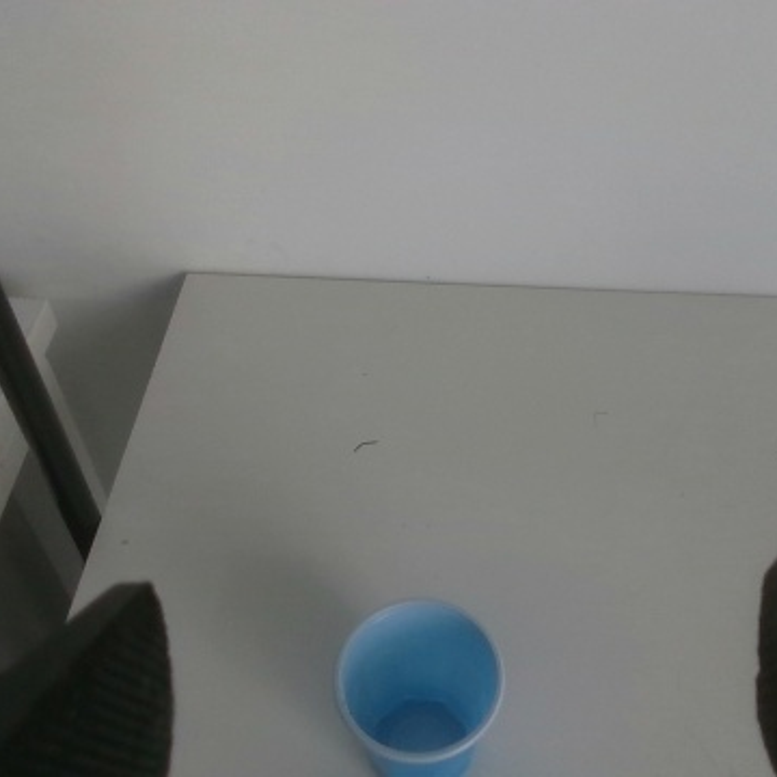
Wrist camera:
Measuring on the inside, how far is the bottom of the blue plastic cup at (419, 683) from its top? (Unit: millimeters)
76 millimetres.

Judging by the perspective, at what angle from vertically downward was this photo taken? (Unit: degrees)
44°.

